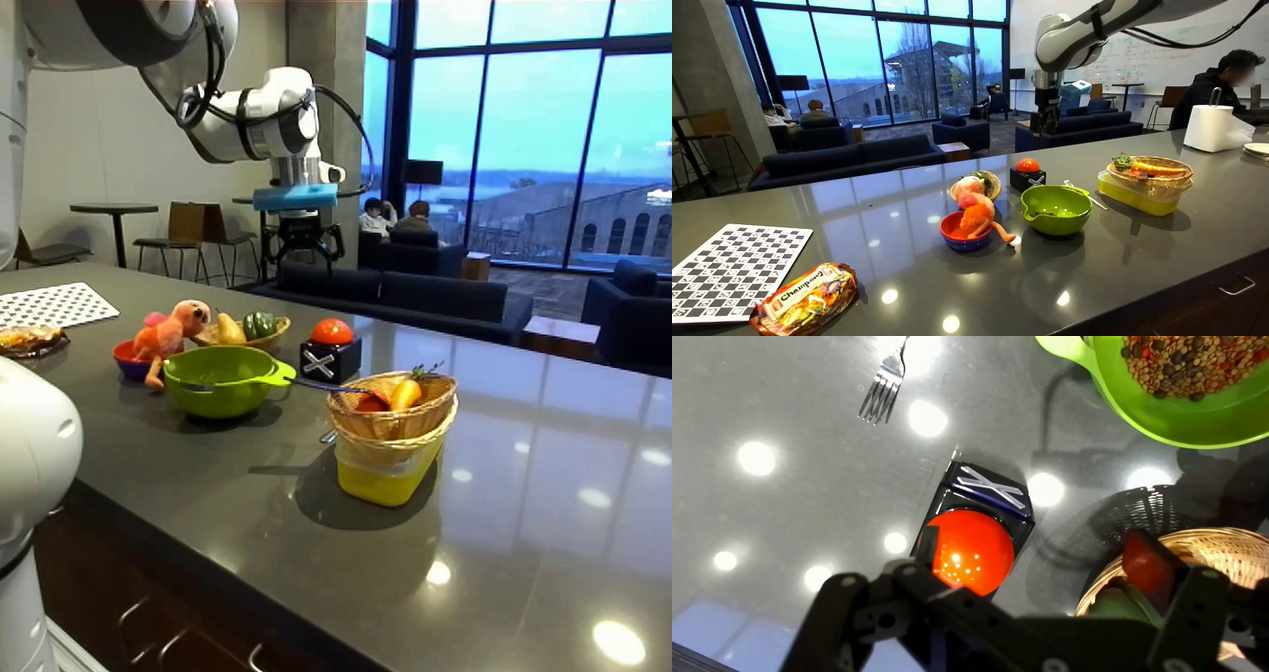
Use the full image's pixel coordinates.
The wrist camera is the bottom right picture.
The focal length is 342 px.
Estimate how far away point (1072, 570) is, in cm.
41.3
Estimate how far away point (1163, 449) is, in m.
0.347
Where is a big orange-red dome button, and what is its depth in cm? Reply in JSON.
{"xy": [975, 551], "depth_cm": 29.2}
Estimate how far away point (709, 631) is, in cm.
50.7
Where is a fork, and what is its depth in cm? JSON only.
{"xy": [884, 387], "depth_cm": 34.9}
